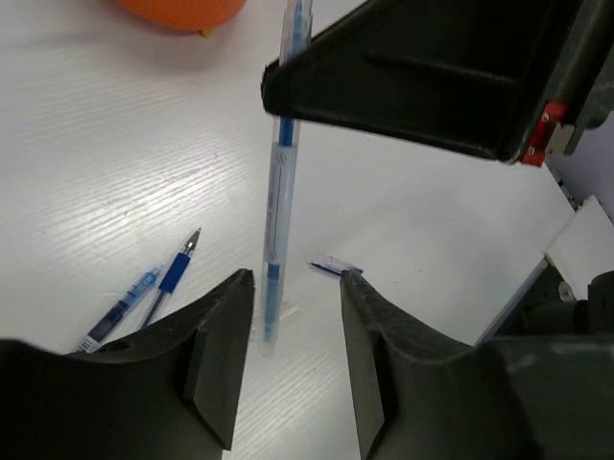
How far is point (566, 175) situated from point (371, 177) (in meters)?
0.40

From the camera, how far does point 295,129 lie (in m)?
0.13

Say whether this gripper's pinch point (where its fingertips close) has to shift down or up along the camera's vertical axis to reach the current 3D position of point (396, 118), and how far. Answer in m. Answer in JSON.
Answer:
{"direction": "up", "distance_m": 0.056}

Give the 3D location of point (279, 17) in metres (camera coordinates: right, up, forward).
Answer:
(-0.031, 0.225, 0.384)

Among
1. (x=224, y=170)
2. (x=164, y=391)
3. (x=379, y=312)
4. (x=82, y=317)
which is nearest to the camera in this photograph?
(x=164, y=391)

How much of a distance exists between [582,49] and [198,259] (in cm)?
24.6

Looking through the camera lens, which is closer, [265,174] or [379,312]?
[379,312]

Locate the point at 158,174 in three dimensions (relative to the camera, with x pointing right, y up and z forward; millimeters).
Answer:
(-114, 46, 282)

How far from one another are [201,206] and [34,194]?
10.8cm

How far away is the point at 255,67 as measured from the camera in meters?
0.35

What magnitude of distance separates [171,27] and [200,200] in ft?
0.49

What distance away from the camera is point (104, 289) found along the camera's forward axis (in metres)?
0.24

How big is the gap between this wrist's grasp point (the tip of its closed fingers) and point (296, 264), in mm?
165

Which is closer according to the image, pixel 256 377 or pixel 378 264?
pixel 256 377

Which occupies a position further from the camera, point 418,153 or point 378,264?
point 418,153

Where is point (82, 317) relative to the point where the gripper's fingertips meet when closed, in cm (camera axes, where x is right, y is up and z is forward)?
(-13.7, -3.6, 8.5)

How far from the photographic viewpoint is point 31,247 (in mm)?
233

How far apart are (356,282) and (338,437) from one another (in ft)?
0.71

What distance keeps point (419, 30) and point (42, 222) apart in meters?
0.25

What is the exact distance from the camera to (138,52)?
11.92 inches

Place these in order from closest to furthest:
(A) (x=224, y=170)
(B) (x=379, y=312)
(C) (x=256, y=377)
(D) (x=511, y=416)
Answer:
1. (D) (x=511, y=416)
2. (B) (x=379, y=312)
3. (C) (x=256, y=377)
4. (A) (x=224, y=170)

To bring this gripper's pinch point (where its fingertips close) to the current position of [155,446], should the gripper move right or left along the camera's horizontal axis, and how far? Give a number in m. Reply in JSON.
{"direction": "left", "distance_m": 0.021}

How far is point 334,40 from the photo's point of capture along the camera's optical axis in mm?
117

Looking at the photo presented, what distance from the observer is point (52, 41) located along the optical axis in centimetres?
27.4

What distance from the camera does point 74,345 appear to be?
9.01 inches

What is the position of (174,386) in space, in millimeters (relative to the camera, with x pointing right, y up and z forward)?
(-24, -27, 66)

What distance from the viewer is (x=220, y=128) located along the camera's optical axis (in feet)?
1.04
